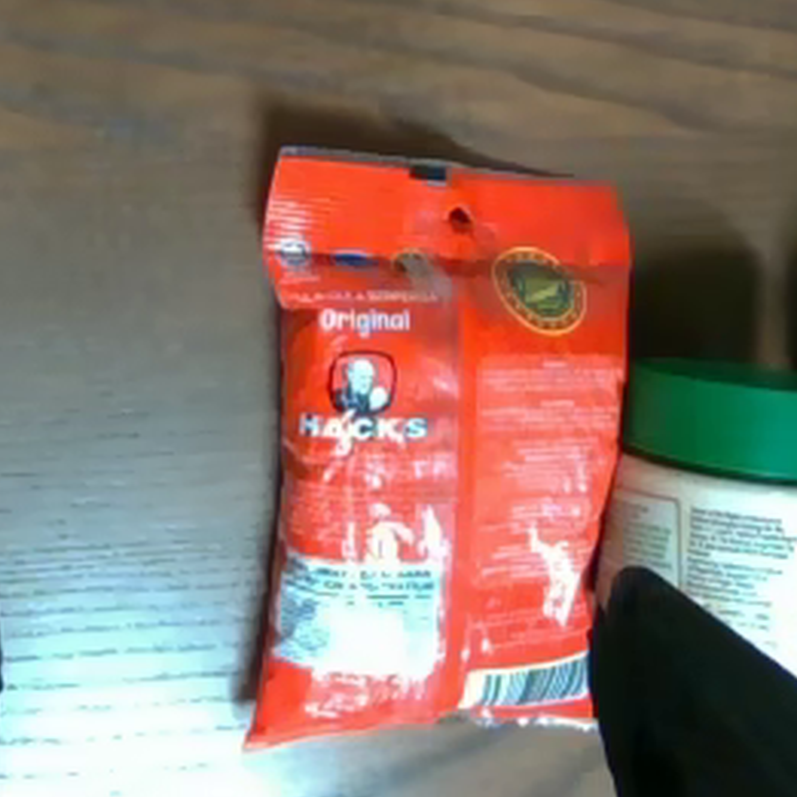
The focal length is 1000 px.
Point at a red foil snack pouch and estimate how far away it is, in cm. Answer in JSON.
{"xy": [447, 270], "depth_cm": 26.5}
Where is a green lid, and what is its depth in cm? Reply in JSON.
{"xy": [731, 419], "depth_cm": 25.5}
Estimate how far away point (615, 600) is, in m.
0.09
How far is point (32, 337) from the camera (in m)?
0.27
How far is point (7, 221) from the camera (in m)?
0.26
